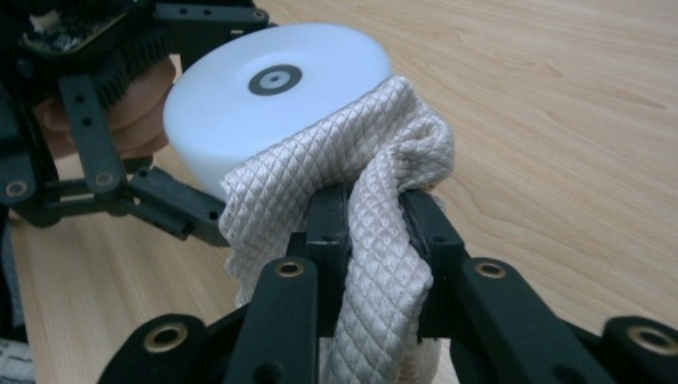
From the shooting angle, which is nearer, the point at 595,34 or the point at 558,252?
the point at 558,252

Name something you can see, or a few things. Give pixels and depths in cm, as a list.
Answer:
- bunched white quilted cloth (376,199): 8.4 cm
- cylinder (264,103): 9.6 cm

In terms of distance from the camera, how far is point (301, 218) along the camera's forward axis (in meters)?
0.10

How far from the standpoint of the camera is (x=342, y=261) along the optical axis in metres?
0.07

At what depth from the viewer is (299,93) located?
0.10 meters

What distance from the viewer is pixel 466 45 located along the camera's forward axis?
0.34m

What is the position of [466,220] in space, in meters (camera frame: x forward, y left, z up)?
(0.211, -0.078, -0.017)

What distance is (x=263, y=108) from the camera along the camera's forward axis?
0.10m

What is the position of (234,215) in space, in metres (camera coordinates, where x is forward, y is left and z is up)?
(0.084, 0.025, -0.006)

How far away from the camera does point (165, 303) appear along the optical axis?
0.677 ft

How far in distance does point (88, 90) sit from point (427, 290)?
0.13 m

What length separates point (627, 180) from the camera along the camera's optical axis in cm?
21.2

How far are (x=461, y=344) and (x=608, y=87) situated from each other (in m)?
0.29

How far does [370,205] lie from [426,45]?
1.030 ft

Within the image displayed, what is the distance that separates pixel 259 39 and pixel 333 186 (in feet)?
0.25

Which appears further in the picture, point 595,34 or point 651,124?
point 595,34

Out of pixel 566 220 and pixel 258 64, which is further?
pixel 566 220

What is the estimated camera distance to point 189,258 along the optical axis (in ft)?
0.74
